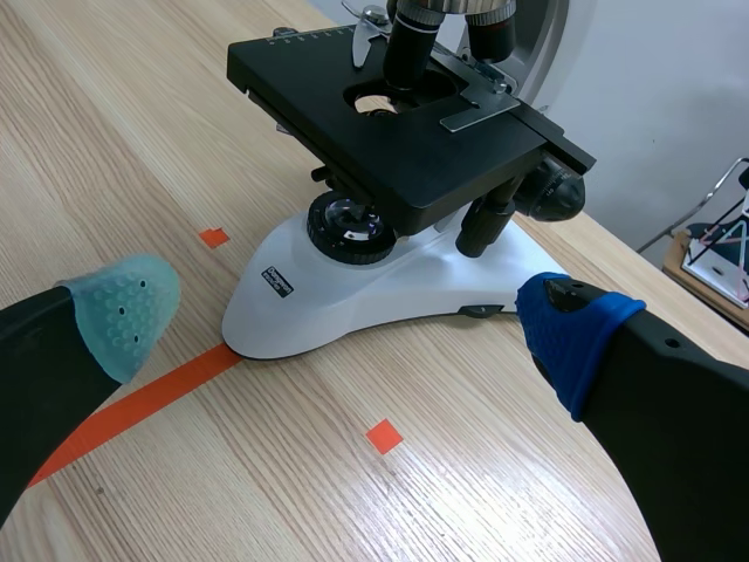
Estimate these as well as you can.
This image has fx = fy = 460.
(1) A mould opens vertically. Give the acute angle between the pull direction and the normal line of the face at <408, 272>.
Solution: 42°
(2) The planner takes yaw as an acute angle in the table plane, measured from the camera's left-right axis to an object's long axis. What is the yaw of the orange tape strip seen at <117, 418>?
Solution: 43°
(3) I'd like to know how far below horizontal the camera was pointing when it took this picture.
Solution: 49°
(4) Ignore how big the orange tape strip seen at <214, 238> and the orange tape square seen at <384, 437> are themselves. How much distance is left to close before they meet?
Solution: 20 cm
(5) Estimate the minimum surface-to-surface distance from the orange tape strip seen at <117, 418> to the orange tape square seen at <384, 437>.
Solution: 10 cm
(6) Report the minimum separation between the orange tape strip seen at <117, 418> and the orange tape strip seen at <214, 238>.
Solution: 10 cm
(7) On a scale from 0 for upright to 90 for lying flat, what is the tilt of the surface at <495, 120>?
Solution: 89°
